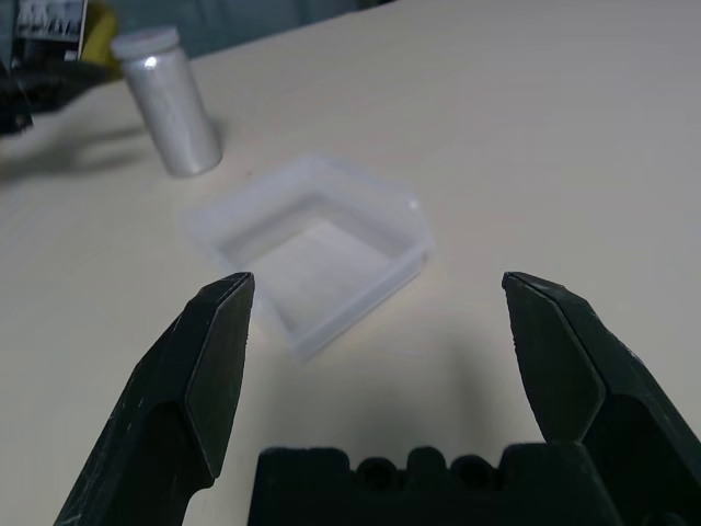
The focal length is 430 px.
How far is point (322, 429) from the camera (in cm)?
17.5
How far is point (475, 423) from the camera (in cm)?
16.7
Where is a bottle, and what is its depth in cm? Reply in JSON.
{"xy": [151, 57], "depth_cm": 32.7}
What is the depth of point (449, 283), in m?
0.228
